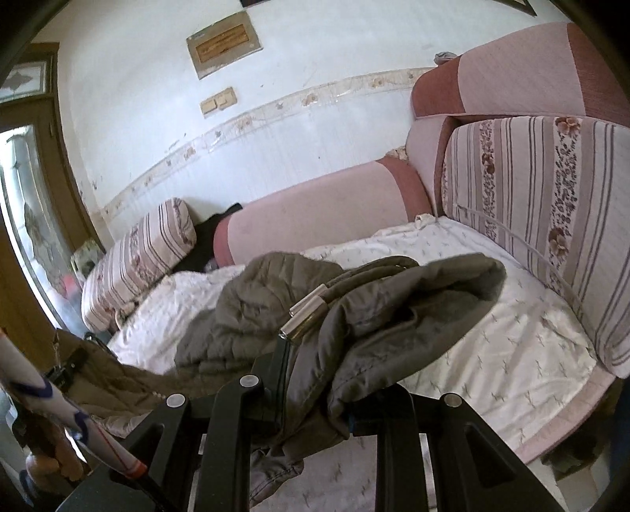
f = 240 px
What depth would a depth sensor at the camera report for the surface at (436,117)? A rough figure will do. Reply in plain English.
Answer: In this image, the depth of the surface at (436,117) is roughly 649 millimetres.
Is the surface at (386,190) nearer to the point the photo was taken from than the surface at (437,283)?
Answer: No
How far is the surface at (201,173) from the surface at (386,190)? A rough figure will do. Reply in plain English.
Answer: Going straight from the surface at (201,173) to the surface at (386,190) covers 829 millimetres.
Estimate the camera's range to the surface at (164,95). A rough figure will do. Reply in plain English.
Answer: The surface at (164,95) has a depth from the camera of 789 millimetres.
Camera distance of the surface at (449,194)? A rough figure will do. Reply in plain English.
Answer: The surface at (449,194) sits 655 millimetres from the camera.
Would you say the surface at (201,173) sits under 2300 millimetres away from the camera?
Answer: Yes
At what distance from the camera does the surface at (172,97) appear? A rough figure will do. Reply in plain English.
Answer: In this image, the depth of the surface at (172,97) is roughly 798 millimetres.
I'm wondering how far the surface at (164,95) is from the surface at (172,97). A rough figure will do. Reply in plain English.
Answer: The surface at (172,97) and the surface at (164,95) sit about 52 millimetres from each other.
